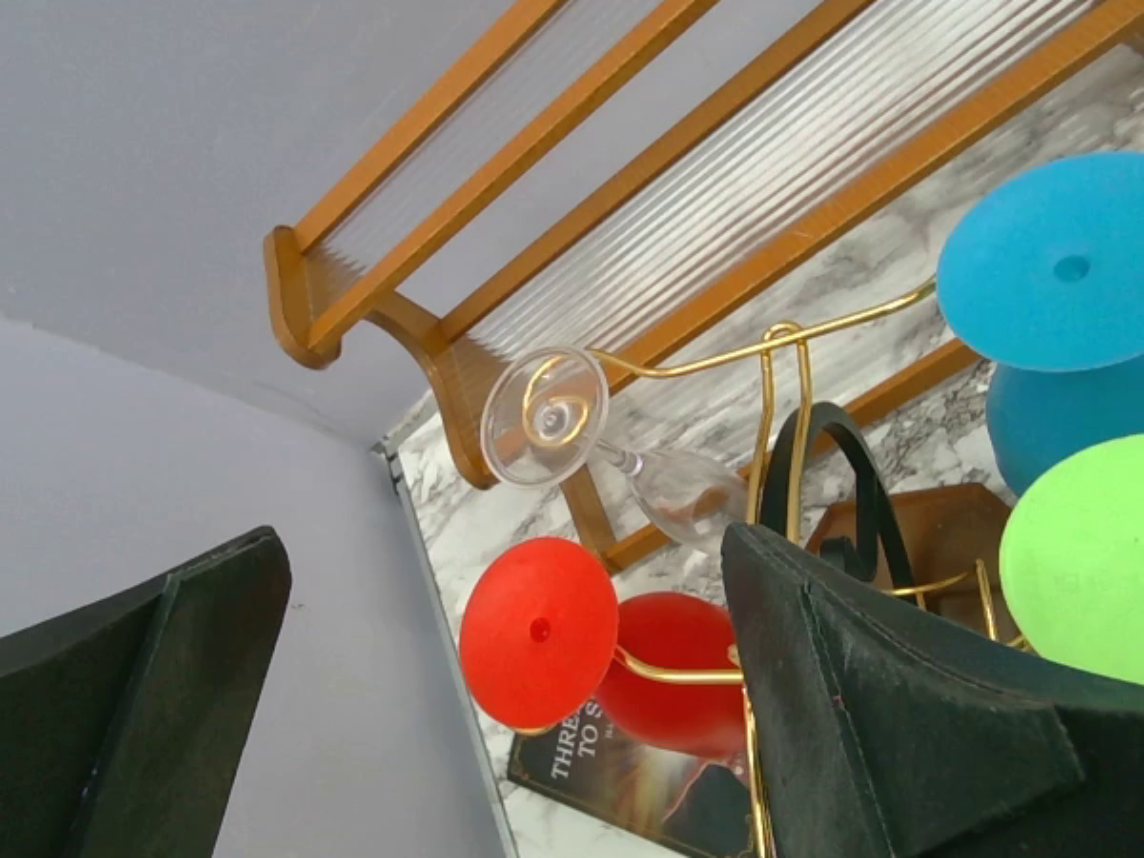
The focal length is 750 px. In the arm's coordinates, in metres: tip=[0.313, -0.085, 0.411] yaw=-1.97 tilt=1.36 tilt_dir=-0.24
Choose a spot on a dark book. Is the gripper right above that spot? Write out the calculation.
Dark book: pixel (683, 803)
Spot straight below the gripper: (924, 703)
Error right in the image ~ -0.159 m
Error up in the image ~ -0.054 m
Image right, in the arm's axes = (cos(yaw), sin(yaw)) = (cos(-1.97), sin(-1.97)) = (-0.389, -0.921)
Image up, in the arm's axes = (-sin(yaw), cos(yaw)) = (0.921, -0.389)
Move = error right * image right + error up * image up = -0.159 * (-0.389, -0.921) + (-0.054) * (0.921, -0.389) = (0.012, 0.167) m
New position = tip + move = (0.313, -0.085) + (0.012, 0.167) = (0.325, 0.082) m
Distance to move = sqrt(0.012**2 + 0.167**2) = 0.167 m
Lined up (within 0.02 m)? 0.167 >= 0.02, so no
